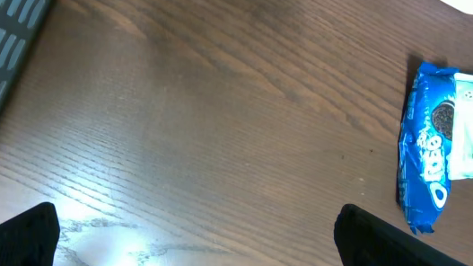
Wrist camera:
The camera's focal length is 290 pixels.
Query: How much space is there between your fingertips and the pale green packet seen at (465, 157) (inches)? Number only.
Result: 16.1
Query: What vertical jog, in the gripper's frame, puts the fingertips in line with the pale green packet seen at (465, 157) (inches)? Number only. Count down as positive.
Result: 4.8
